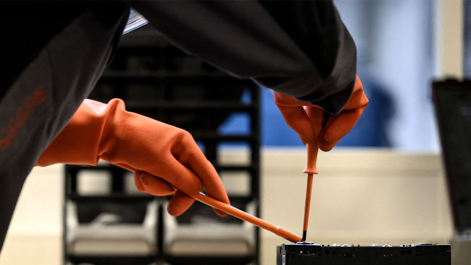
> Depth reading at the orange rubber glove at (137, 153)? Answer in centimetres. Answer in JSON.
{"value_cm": 83.9}
